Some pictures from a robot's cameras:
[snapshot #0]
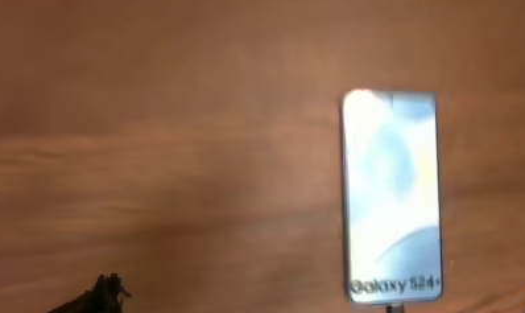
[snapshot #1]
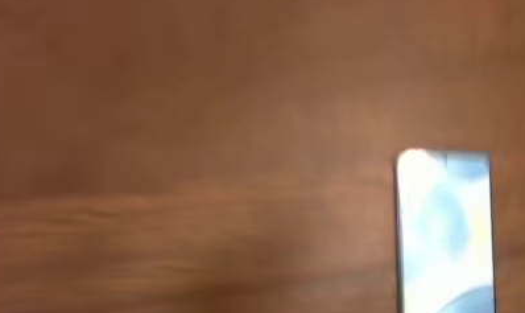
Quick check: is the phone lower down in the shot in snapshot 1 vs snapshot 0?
yes
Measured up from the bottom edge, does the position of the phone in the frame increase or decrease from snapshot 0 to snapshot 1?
decrease
